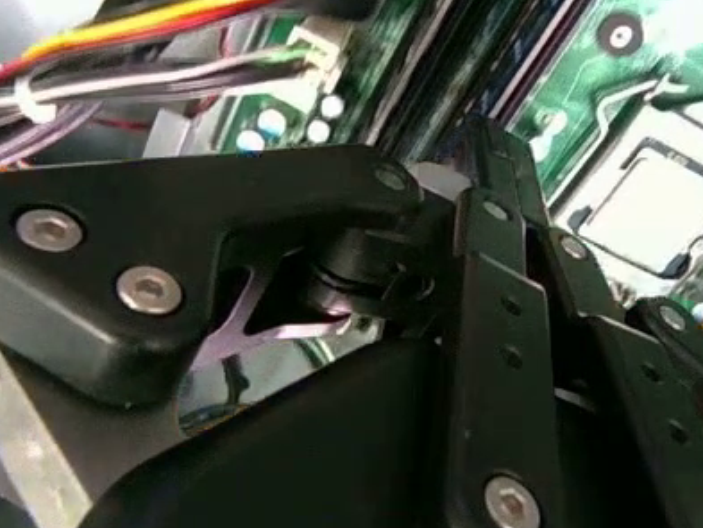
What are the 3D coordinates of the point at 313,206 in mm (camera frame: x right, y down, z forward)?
(-5, -8, 101)

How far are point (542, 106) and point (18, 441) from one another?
15.3 cm

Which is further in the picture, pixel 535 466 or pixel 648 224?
pixel 648 224

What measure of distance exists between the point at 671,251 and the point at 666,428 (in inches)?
5.33

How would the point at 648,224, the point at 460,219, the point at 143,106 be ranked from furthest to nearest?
the point at 143,106
the point at 648,224
the point at 460,219

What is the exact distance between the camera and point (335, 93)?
7.34 inches

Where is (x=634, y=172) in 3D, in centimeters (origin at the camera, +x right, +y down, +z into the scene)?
(7.8, -2.5, 18.8)

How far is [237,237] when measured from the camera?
0.300ft

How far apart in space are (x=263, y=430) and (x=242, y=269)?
3.4 cm

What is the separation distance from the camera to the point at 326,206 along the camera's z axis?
0.338ft

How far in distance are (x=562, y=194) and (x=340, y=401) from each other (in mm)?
141

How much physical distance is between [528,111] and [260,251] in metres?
0.117

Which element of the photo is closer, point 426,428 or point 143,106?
point 426,428

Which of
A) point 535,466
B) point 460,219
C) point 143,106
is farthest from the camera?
point 143,106

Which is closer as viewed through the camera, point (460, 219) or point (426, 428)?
point (426, 428)

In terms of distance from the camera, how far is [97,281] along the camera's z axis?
7.4 centimetres

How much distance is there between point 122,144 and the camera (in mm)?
235

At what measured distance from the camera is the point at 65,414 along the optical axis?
0.073 m

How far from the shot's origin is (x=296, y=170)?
4.17 inches

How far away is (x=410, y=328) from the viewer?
11.4 cm

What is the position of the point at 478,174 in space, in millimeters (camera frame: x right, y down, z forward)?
(26, -18, 142)

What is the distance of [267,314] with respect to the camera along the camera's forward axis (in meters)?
0.108
